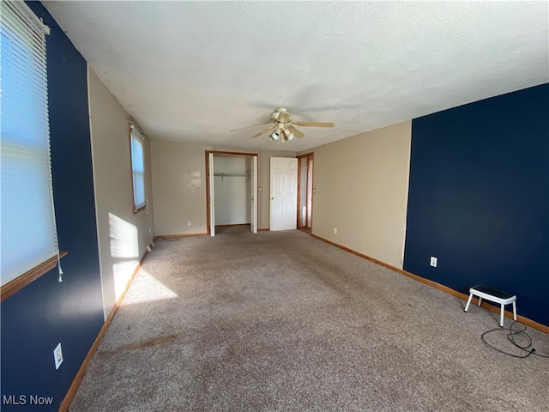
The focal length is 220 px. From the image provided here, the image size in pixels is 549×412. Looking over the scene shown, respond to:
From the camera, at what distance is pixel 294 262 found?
3732 millimetres

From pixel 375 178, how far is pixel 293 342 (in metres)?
2.89

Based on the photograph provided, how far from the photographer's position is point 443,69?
1790 mm

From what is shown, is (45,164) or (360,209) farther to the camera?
(360,209)

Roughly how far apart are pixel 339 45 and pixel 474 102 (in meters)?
2.04

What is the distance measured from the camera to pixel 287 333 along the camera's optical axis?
1.96 meters

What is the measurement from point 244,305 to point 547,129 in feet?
10.8

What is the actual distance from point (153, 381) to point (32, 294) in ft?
2.99

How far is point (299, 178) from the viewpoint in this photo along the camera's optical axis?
6277mm

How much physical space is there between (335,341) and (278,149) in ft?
15.7

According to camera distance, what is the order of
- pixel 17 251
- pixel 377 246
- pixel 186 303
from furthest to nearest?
pixel 377 246
pixel 186 303
pixel 17 251

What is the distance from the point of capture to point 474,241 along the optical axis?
253 cm

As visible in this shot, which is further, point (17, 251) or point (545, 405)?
point (545, 405)

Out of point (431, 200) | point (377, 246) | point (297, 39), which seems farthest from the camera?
point (377, 246)

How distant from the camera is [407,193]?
324 cm

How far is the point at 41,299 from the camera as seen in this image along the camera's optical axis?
113 centimetres

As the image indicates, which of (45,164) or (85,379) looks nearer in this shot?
(45,164)

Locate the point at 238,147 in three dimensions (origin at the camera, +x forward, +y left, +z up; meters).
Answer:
(5.50, 0.87, 1.44)

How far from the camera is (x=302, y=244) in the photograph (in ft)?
15.9

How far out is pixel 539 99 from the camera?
2.04 meters

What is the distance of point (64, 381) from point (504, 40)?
3384 mm

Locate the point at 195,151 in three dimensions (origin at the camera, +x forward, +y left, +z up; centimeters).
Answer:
(531, 188, 129)

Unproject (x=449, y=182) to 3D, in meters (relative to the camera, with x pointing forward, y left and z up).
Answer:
(2.75, -2.14, 0.29)
